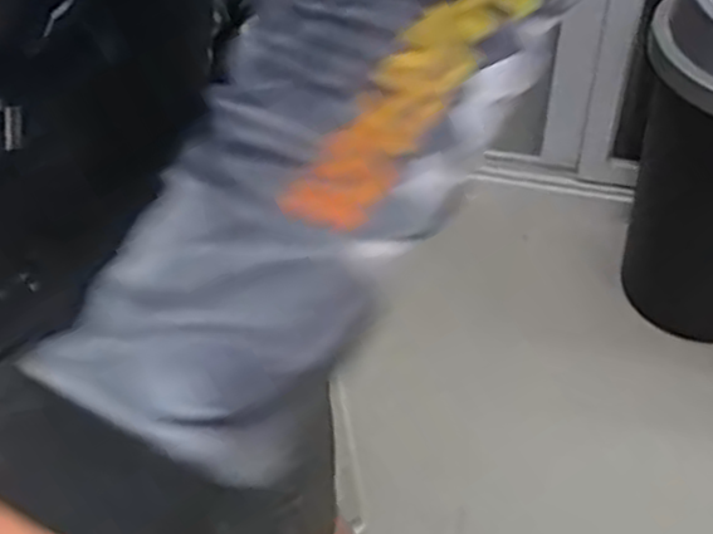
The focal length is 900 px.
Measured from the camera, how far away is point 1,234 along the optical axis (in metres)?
0.350

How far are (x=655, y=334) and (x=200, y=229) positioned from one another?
58.73 inches

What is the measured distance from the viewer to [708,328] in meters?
1.519

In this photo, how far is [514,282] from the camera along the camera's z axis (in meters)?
1.729

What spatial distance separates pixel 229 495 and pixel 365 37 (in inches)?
17.08

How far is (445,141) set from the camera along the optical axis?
0.311 metres

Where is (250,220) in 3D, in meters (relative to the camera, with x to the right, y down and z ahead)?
(-0.031, -0.014, 0.291)

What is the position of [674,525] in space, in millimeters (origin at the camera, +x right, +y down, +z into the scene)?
(539, 436, 1420)

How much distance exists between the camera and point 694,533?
1.403 metres

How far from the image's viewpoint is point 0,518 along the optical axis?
275 millimetres

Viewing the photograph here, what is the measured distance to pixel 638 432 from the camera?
60.92 inches

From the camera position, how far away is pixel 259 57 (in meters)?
0.318

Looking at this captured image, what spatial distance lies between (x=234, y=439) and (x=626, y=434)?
1396 millimetres

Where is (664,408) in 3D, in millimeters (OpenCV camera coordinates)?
(571, 262, 1567)

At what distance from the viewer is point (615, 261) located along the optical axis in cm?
167.4
